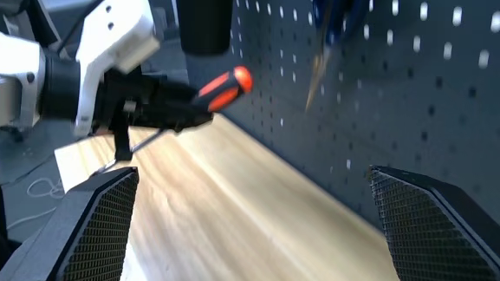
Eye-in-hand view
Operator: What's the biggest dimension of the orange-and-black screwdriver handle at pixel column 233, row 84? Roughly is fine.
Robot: 5 cm.
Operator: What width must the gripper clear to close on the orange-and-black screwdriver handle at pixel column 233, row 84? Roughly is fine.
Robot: 3 cm.
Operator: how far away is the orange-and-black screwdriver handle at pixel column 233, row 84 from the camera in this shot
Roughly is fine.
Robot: 30 cm.
